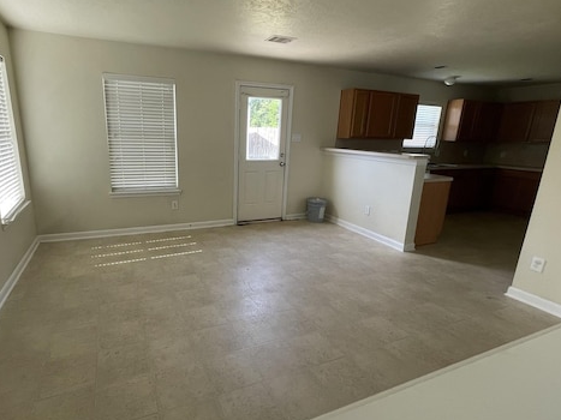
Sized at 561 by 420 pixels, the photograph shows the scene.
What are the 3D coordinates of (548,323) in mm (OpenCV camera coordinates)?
(2108, 907, 2813)

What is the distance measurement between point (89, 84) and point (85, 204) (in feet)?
4.85

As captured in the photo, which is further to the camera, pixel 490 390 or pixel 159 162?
pixel 159 162

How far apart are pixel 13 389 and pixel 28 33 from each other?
3547 mm

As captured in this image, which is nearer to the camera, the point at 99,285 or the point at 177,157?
the point at 99,285

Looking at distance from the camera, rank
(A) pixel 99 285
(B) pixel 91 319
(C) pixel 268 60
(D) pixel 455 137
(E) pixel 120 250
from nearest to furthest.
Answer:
(B) pixel 91 319 → (A) pixel 99 285 → (E) pixel 120 250 → (C) pixel 268 60 → (D) pixel 455 137

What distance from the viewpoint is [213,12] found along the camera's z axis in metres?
2.69

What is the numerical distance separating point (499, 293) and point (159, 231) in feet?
13.0

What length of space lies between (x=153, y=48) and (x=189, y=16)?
132 centimetres

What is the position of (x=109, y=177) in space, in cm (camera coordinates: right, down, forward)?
(-224, -43, 389)

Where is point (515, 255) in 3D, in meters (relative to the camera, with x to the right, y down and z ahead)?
(2.93, 0.57, 4.40)

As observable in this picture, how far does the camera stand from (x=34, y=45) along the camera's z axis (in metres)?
3.18

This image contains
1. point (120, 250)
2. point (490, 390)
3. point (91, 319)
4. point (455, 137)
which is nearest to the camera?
point (490, 390)

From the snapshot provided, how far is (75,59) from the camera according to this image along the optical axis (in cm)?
341

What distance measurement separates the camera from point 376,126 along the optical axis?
5.46 metres

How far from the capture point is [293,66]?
4.84m

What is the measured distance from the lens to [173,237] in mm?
4200

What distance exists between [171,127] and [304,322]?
3.06m

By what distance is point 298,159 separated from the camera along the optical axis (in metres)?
5.28

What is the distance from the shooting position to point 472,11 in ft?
9.12

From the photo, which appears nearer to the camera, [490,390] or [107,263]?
[490,390]

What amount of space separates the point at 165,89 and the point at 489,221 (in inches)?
230

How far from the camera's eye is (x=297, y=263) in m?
3.65
